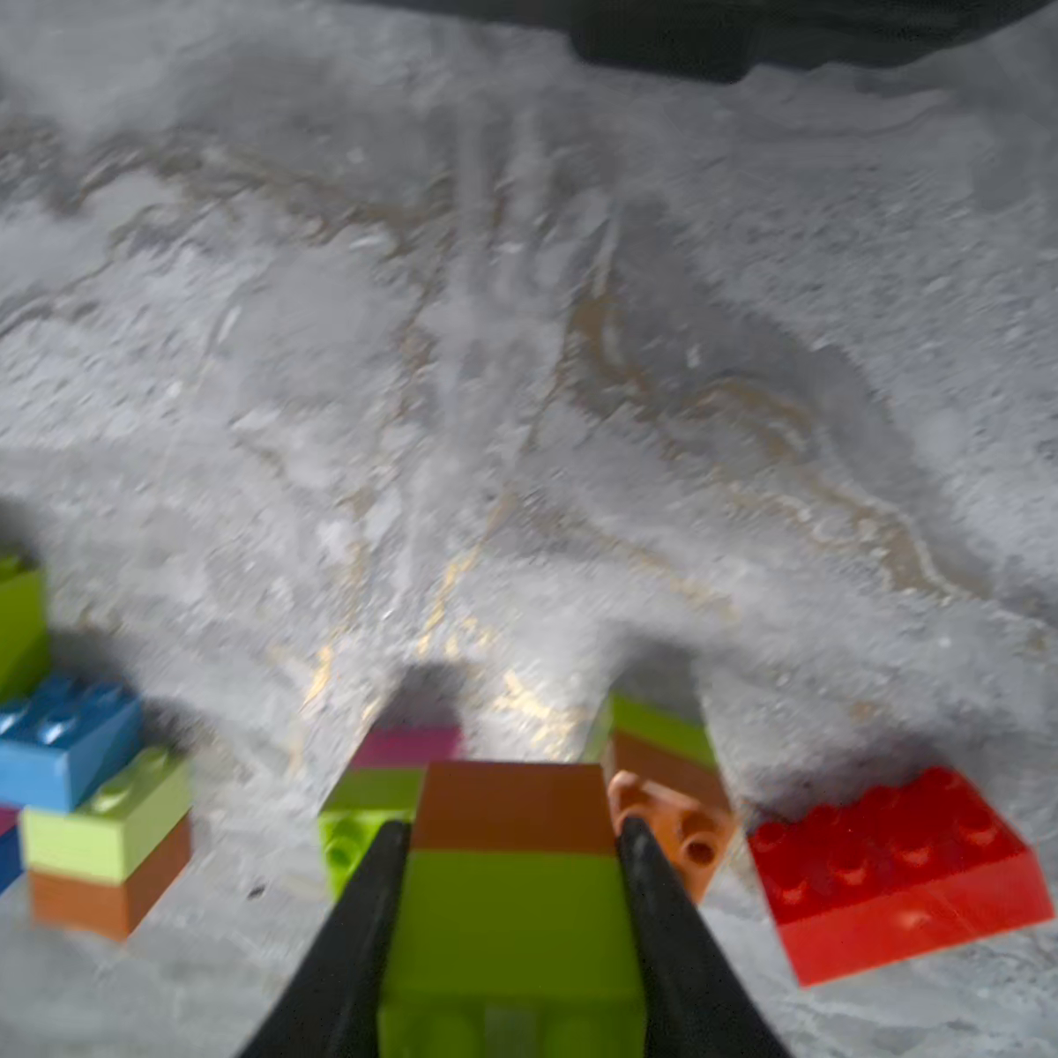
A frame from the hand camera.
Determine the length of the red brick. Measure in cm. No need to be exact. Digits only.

6

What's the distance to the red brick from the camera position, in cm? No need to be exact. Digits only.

15

